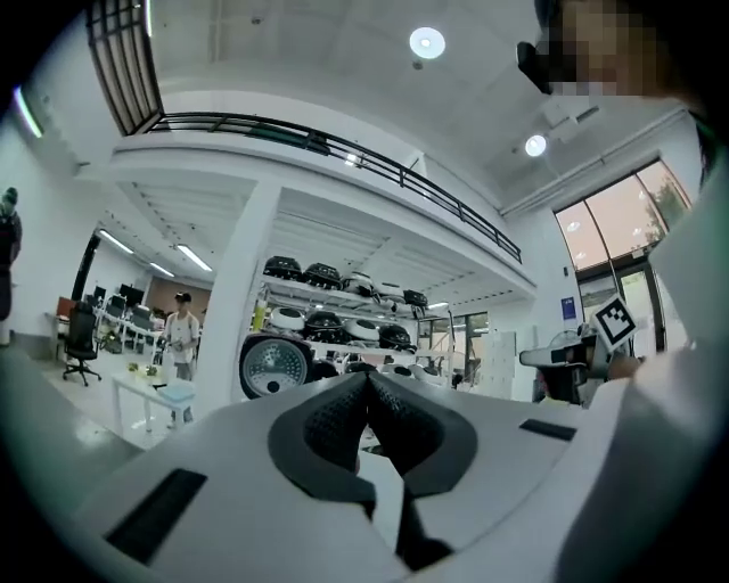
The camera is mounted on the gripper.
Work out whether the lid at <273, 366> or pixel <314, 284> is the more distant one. Pixel <314, 284> is further away.
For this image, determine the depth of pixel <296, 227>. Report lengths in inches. Looks like 89.7 inches.
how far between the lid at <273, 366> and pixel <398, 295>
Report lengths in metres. I get 1.232 metres.
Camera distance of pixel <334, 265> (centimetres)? I'd estimate 341.1 centimetres.
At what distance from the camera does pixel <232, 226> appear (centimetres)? It's 222.5 centimetres away.
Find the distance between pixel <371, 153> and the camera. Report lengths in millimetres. 2108 millimetres or so.
